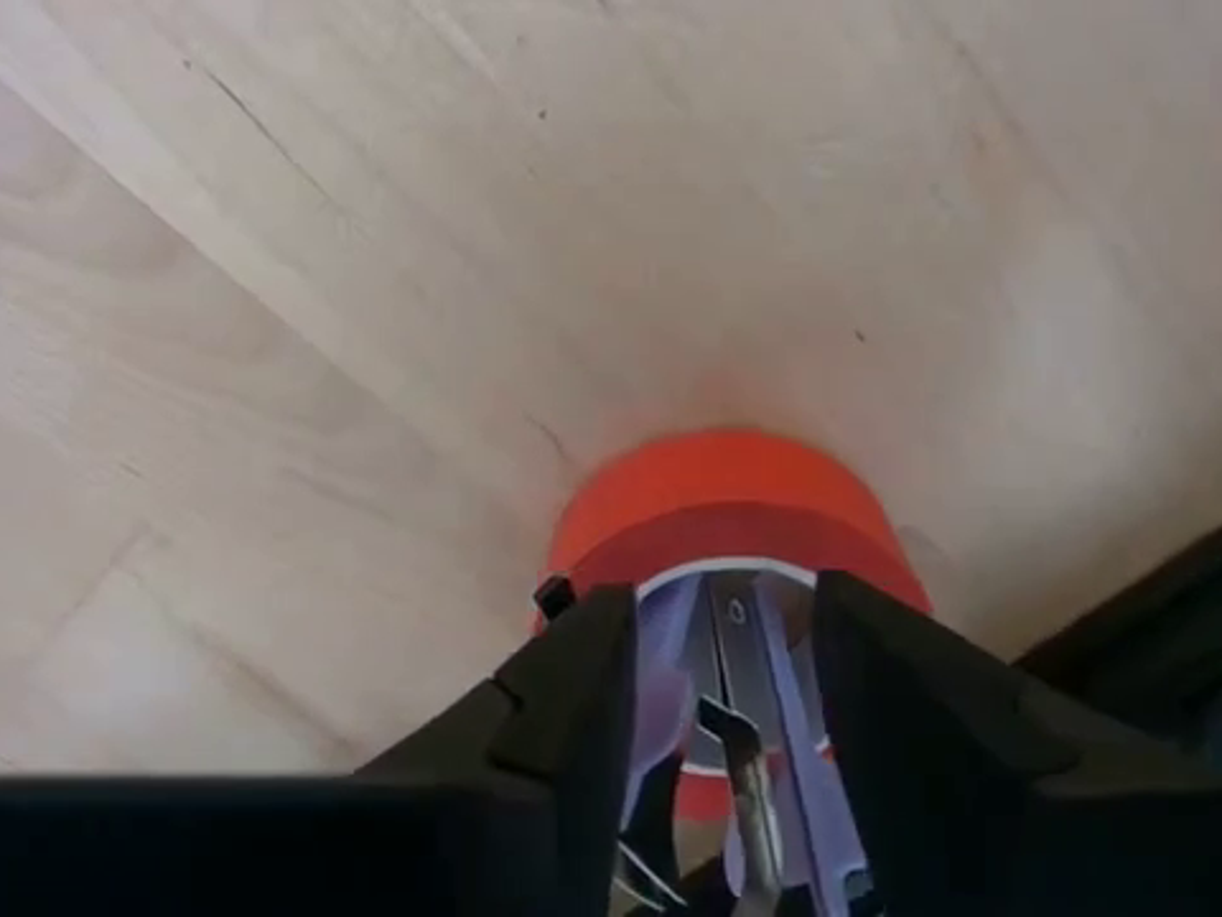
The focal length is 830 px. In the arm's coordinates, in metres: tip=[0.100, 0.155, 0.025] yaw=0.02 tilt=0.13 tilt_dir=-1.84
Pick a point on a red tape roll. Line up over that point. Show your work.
Red tape roll: at (716, 513)
Going straight down, the gripper lands at: (719, 581)
Offset right in the picture ≈ 0.000 m
Offset up in the picture ≈ 0.008 m
Picture right, in the arm's axes = (cos(yaw), sin(yaw)) = (cos(0.02), sin(0.02)) = (1.000, 0.020)
Picture up, in the arm's axes = (-sin(yaw), cos(yaw)) = (-0.020, 1.000)
Move = offset right * picture right + offset up * picture up = 0.000 * (1.000, 0.020) + 0.008 * (-0.020, 1.000) = (0.000, 0.008) m
Goal = tip + move = (0.100, 0.155) + (0.000, 0.008) = (0.100, 0.163) m
Distance to move = sqrt(0.000^2 + 0.008^2) = 0.008 m
Lined up before moving (within 0.02 m)? 0.008 < 0.02, so yes
